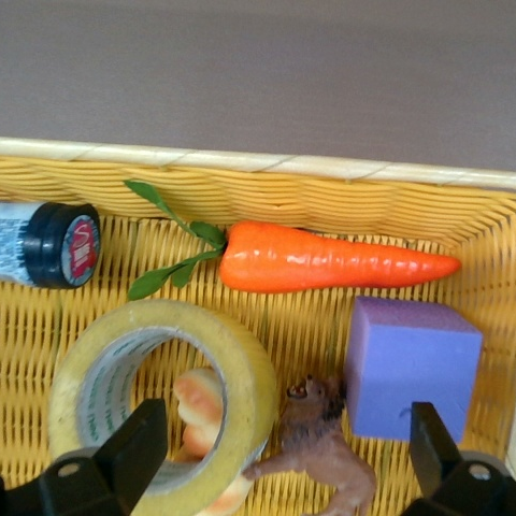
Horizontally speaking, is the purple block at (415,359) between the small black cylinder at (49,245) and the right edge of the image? yes
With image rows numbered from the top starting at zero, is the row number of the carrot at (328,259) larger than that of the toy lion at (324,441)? no
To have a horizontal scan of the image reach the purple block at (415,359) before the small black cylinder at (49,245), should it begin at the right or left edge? right
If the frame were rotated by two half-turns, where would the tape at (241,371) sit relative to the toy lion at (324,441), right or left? left
